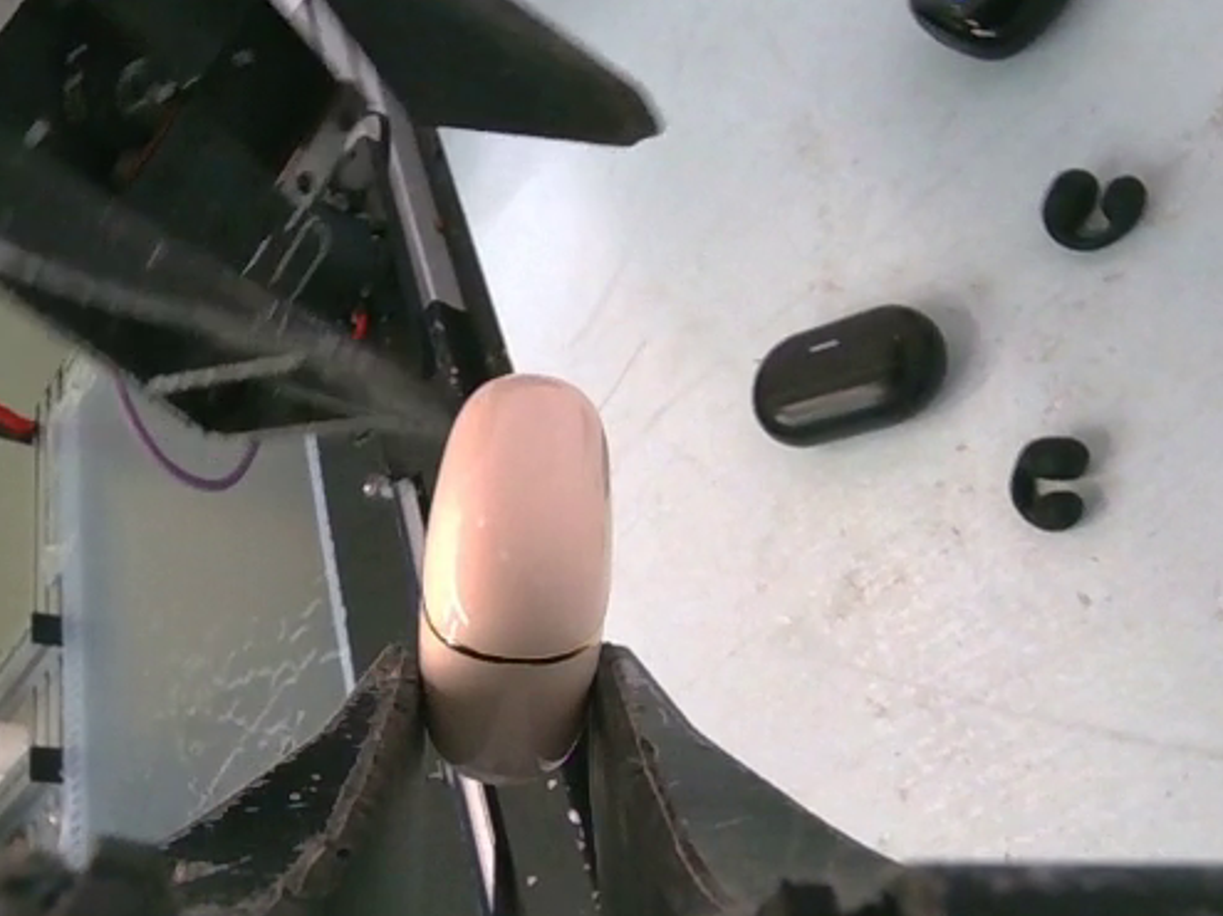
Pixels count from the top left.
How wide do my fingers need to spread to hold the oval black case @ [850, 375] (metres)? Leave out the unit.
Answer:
0.037
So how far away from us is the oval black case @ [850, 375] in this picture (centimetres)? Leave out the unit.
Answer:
33.6
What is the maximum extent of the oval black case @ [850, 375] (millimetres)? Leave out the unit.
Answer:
63
